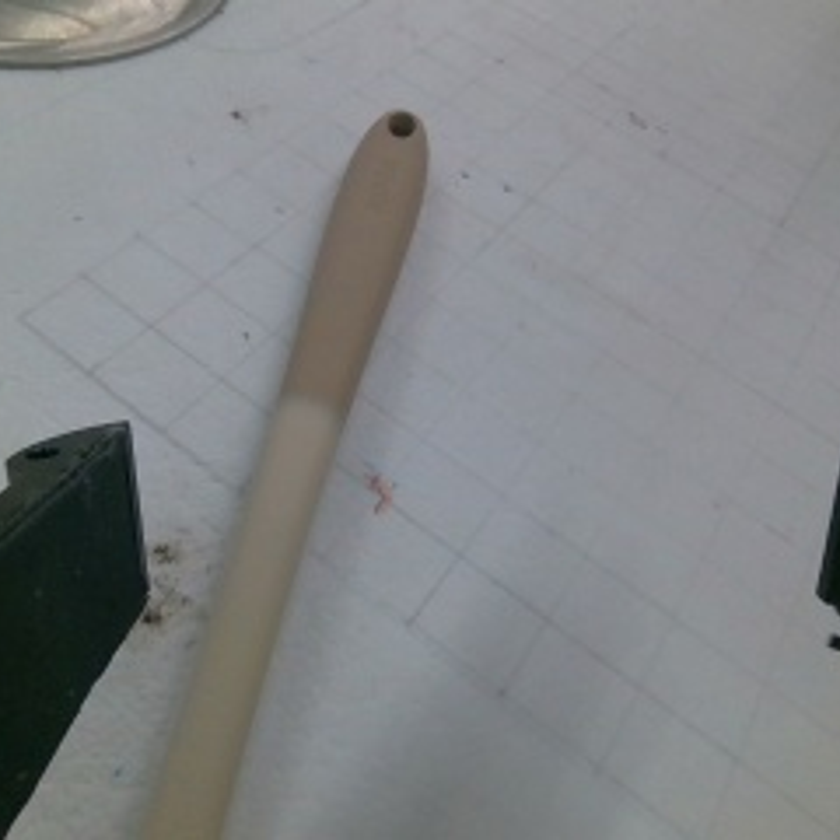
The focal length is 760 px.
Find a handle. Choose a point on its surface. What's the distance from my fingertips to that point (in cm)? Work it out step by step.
Where the fingertips would meet: at (471, 470), depth ≈ 11.4 cm
Handle: at (337, 316), depth ≈ 18.9 cm
Forward = object depth − fingertip depth = 18.9 − 11.4 = 7.5 cm
Right of the fingertips ≈ -2.7 cm
Down from the fingertips ≈ -3.3 cm
Distance = √(forward² + right² + down²) = √(7.5² + (-2.7)² + (-3.3)²) = 8.6 cm
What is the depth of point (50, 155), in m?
0.215
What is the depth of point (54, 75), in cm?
23.4
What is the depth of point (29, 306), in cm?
18.6
